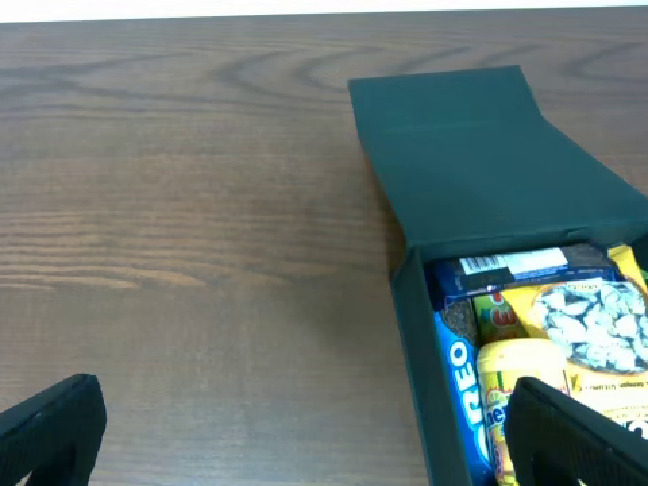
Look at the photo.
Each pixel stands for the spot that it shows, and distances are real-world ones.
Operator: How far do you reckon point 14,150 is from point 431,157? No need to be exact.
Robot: 0.43 m
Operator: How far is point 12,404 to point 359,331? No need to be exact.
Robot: 0.29 m
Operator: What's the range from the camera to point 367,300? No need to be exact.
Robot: 0.39 m
